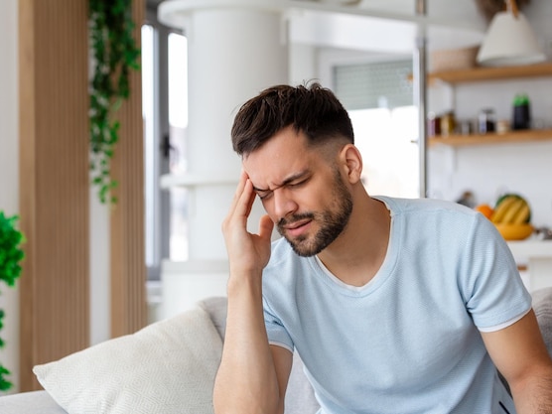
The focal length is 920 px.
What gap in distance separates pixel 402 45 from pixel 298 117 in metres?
3.62

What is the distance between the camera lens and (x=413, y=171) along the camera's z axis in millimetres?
7304

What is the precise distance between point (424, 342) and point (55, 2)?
287cm

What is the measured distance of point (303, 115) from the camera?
5.85 feet

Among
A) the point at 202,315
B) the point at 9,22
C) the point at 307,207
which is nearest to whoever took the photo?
the point at 307,207

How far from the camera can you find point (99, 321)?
4571 millimetres

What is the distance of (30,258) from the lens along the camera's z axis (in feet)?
12.9

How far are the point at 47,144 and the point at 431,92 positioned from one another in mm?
3798

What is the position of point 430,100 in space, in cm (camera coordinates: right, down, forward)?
(118, -81, 705)

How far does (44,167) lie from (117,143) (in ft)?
2.18

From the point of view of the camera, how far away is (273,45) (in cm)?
409

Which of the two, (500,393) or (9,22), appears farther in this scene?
(9,22)

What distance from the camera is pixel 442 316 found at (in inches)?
69.5

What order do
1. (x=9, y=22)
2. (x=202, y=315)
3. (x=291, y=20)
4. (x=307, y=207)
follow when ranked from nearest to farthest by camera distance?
(x=307, y=207), (x=202, y=315), (x=9, y=22), (x=291, y=20)

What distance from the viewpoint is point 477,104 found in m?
6.87

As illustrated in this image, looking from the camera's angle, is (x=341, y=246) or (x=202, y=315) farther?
(x=202, y=315)

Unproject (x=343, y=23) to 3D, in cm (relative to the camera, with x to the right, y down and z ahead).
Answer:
(35, -95, 475)

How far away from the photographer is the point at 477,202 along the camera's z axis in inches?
271

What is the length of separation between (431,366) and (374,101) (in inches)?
224

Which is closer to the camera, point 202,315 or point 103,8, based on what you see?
point 202,315

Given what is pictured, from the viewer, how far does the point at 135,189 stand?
472cm

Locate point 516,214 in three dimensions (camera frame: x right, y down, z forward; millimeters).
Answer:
(1122, 37, 4280)

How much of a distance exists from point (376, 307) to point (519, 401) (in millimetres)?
316
